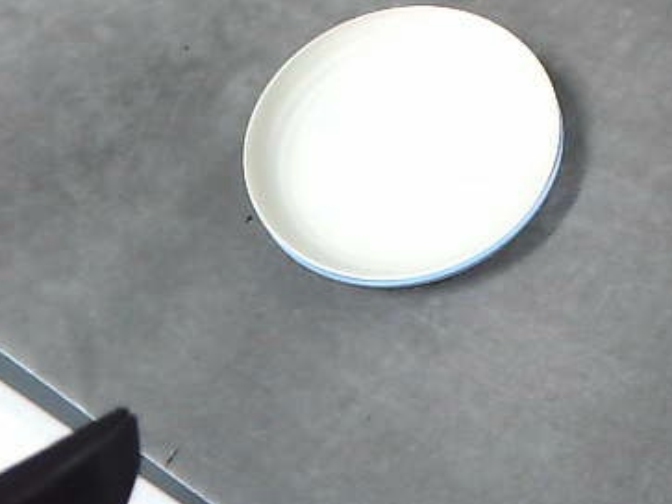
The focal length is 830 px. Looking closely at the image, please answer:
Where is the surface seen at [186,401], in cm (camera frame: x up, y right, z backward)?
(-8.7, -8.7, -50.9)

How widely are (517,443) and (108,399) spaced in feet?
0.813

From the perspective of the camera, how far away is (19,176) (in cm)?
64.2

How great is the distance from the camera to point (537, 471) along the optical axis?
0.423 metres

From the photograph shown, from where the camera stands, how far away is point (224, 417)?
1.626 ft

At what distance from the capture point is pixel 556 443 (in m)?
0.427

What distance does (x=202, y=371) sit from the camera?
515mm

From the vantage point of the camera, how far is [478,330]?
1.546 ft

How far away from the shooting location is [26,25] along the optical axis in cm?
73.1

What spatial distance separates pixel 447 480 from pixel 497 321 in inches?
3.66

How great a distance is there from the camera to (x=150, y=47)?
2.211 feet

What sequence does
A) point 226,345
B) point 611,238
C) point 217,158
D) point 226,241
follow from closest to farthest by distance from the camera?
point 611,238
point 226,345
point 226,241
point 217,158

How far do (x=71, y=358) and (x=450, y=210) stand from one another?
9.98 inches

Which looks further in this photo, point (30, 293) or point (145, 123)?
point (145, 123)

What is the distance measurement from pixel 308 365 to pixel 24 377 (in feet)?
0.610

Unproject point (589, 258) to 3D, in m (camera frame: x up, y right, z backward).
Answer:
(-0.004, 0.147, -0.471)

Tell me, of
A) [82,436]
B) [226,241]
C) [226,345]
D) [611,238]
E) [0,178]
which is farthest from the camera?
[0,178]

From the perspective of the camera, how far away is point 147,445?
0.502 metres

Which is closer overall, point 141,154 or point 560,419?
point 560,419

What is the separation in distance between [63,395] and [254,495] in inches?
5.76

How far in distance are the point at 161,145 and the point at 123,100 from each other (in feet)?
0.200

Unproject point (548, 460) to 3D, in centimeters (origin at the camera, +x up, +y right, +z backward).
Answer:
(-10.8, 10.9, -42.4)
